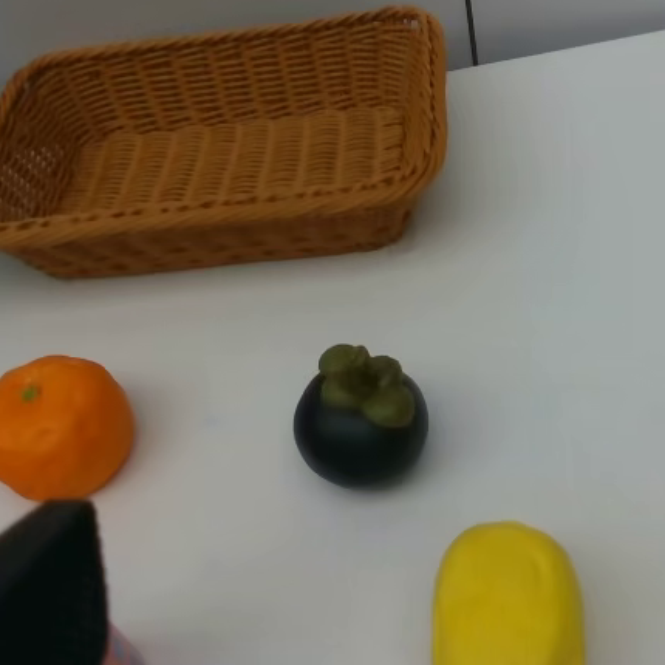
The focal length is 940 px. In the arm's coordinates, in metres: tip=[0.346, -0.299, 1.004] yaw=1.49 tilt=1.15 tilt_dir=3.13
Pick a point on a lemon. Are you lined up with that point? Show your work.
Lemon: pixel (509, 597)
Spot straight below the gripper: below the image
Offset right in the image ≈ 0.012 m
Offset up in the image ≈ 0.089 m
Image right, in the arm's axes = (cos(yaw), sin(yaw)) = (cos(1.49), sin(1.49)) = (0.081, 0.997)
Image up, in the arm's axes = (-sin(yaw), cos(yaw)) = (-0.997, 0.081)
Move = offset right * image right + offset up * image up = 0.012 * (0.081, 0.997) + 0.089 * (-0.997, 0.081) = (-0.088, 0.019) m
Target = tip + move = (0.346, -0.299) + (-0.088, 0.019) = (0.258, -0.280) m
Distance to move = sqrt((-0.088)^2 + 0.019^2) = 0.090 m
Lined up (within 0.02 m)? 0.090 >= 0.02, so no
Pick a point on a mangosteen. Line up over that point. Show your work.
Mangosteen: pixel (359, 419)
Spot straight below the gripper: below the image
Offset right in the image ≈ -0.046 m
Offset up in the image ≈ 0.181 m
Image right, in the arm's axes = (cos(yaw), sin(yaw)) = (cos(1.49), sin(1.49)) = (0.081, 0.997)
Image up, in the arm's axes = (-sin(yaw), cos(yaw)) = (-0.997, 0.081)
Move = offset right * image right + offset up * image up = -0.046 * (0.081, 0.997) + 0.181 * (-0.997, 0.081) = (-0.184, -0.031) m
Target = tip + move = (0.346, -0.299) + (-0.184, -0.031) = (0.162, -0.330) m
Distance to move = sqrt((-0.184)^2 + (-0.031)^2) = 0.187 m
Already lined up (within 0.02 m)? 0.187 >= 0.02, so no
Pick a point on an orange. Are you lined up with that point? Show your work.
Orange: pixel (54, 426)
Spot straight below the gripper: below the image
Offset right in the image ≈ -0.190 m
Offset up in the image ≈ 0.199 m
Image right, in the arm's axes = (cos(yaw), sin(yaw)) = (cos(1.49), sin(1.49)) = (0.081, 0.997)
Image up, in the arm's axes = (-sin(yaw), cos(yaw)) = (-0.997, 0.081)
Move = offset right * image right + offset up * image up = -0.190 * (0.081, 0.997) + 0.199 * (-0.997, 0.081) = (-0.214, -0.173) m
Target = tip + move = (0.346, -0.299) + (-0.214, -0.173) = (0.132, -0.472) m
Distance to move = sqrt((-0.214)^2 + (-0.173)^2) = 0.275 m
Lined up (within 0.02 m)? 0.275 >= 0.02, so no
